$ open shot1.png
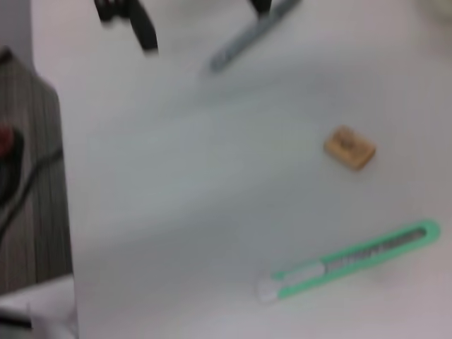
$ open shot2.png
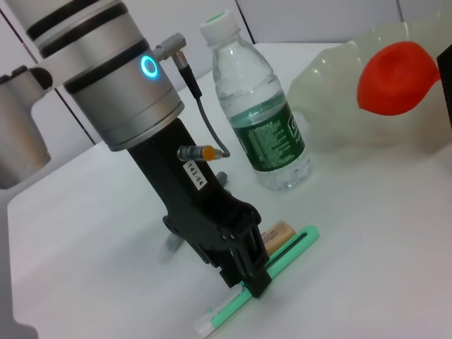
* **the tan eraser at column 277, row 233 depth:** 36.7 centimeters.
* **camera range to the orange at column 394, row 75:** 42.2 centimeters.
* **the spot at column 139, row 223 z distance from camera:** 51.2 centimeters.
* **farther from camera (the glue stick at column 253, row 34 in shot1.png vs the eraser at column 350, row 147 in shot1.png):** The glue stick.
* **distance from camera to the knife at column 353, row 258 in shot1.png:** 29.7 centimeters.
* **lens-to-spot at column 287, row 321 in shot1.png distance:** 28.7 centimeters.
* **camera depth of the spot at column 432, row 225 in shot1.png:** 29.8 centimeters.
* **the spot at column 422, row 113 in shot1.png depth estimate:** 34.1 centimeters.
